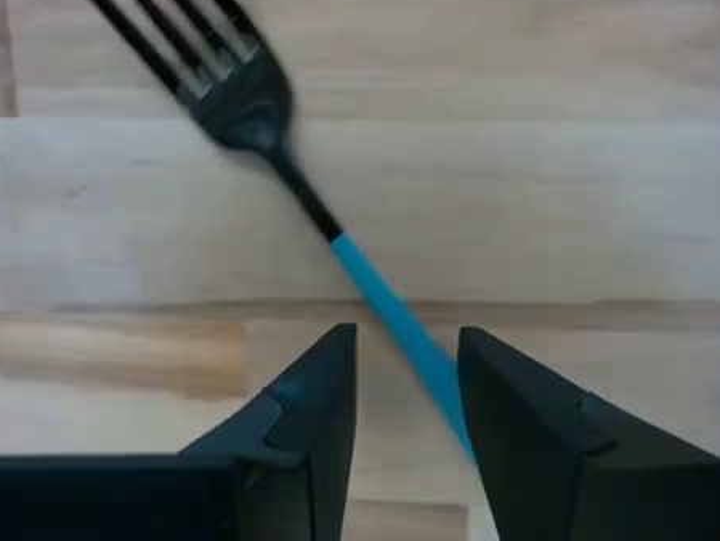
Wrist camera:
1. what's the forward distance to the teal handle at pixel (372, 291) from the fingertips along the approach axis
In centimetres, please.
0.7
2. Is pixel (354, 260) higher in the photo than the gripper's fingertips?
yes
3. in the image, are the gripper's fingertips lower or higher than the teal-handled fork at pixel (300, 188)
lower
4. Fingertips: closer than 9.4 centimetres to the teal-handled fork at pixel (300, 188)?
yes
